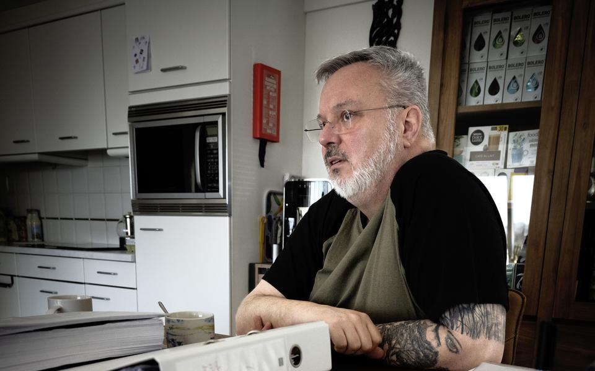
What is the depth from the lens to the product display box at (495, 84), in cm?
180.9
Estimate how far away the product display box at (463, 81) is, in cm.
183.5
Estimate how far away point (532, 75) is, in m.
1.699
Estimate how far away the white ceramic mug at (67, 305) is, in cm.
73.5
